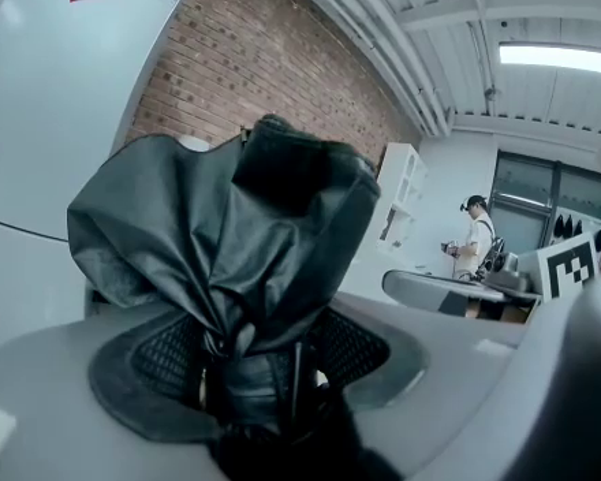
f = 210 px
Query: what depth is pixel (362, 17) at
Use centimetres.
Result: approximately 105.2 centimetres
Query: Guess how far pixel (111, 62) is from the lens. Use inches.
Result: approximately 9.5 inches
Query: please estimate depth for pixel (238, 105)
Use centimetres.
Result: approximately 103.5 centimetres
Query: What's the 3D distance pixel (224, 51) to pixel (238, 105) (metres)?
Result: approximately 0.352 metres
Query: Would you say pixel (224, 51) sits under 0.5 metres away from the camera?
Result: no
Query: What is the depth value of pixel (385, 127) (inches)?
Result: approximately 85.4 inches
